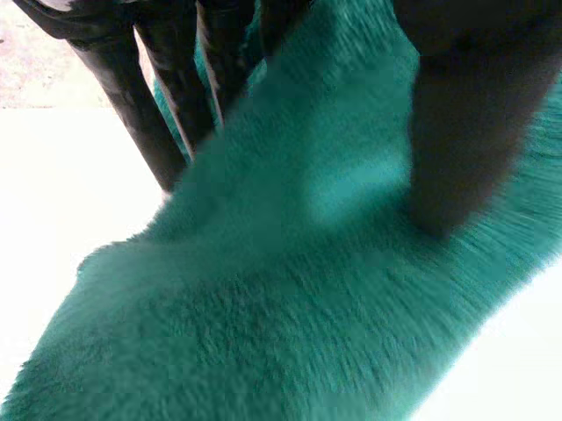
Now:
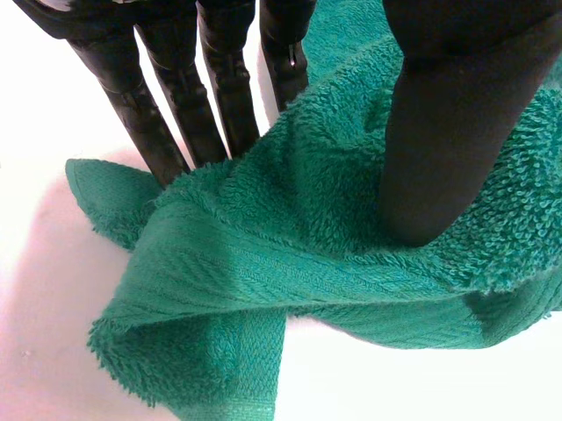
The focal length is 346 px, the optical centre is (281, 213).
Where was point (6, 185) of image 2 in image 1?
out of view
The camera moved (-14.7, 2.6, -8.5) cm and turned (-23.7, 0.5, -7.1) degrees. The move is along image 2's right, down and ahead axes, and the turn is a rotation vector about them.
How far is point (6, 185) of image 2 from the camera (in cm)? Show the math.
Match in image 1: out of view, so can't triangulate
Estimated depth ≈ 18.3 cm
